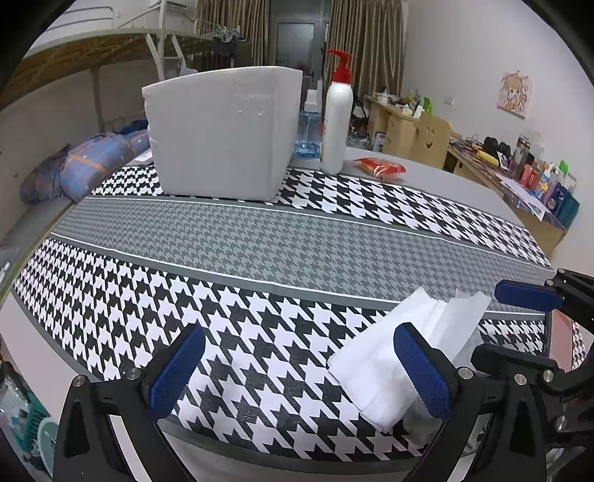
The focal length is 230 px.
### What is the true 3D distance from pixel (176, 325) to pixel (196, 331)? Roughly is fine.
7 cm.

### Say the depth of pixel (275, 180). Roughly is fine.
26 cm.

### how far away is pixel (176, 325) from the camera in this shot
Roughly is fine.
15 cm.

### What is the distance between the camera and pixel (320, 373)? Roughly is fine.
13 cm.

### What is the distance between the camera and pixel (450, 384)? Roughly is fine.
6 cm.

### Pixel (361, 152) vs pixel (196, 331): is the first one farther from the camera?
Yep.

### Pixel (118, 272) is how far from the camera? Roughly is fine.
18 cm.

